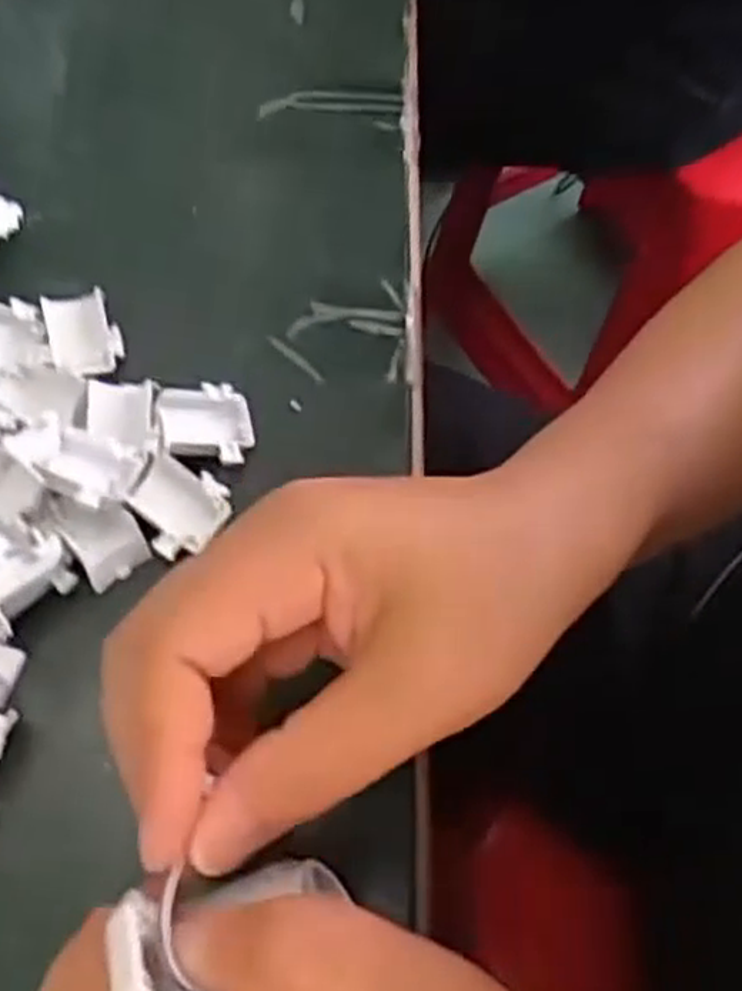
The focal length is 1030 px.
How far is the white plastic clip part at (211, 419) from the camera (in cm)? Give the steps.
Edge pixels: (158, 425), (253, 426)
Physical size ≈ 3.1 cm
Size in pixels = √((253 − 158)² + (426 − 425)²) = 95 px
Distance = focal length × physical size / size in pixels = 1030 × 3.1 / 95 = 33.6 cm
